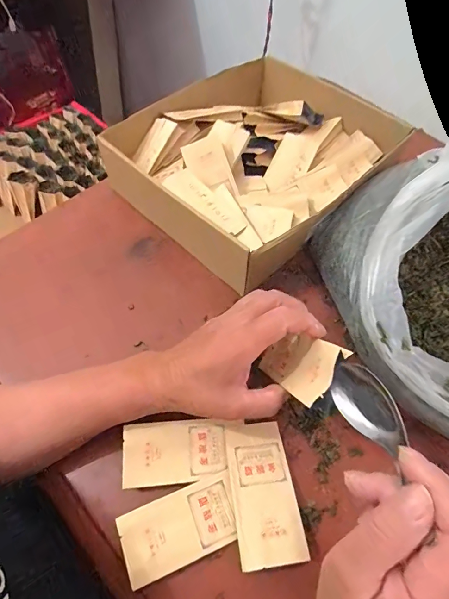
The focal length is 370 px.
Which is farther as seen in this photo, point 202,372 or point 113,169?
point 113,169

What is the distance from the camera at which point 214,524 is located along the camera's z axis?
30.4 centimetres

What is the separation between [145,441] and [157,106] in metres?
0.439

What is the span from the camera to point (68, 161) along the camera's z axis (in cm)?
65.4

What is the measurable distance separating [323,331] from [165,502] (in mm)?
192

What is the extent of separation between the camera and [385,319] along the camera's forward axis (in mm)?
290

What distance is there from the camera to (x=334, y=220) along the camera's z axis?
1.405 ft

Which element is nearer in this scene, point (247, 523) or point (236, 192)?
point (247, 523)

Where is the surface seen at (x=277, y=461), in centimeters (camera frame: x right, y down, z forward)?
(4.7, 14.4, 32.7)

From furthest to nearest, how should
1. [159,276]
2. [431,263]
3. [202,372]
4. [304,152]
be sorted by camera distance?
[304,152]
[159,276]
[431,263]
[202,372]

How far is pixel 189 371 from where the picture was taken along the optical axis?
0.296 metres

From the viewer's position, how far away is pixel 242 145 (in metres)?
0.484

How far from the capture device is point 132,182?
1.632 feet

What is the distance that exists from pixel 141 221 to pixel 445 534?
17.01 inches

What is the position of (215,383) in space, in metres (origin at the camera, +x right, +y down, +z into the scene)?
(-0.007, 0.066, 0.291)

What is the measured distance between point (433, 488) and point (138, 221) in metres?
0.418

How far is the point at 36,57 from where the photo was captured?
33.07 inches

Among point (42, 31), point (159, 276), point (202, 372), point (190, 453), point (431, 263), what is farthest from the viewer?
point (42, 31)

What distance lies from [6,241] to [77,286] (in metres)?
0.121

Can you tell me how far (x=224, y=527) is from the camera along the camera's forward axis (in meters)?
0.304

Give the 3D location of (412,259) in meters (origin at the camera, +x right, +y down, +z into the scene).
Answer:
(0.181, -0.039, 0.354)

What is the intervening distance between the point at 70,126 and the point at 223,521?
0.741 meters

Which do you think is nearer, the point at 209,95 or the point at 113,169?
the point at 113,169
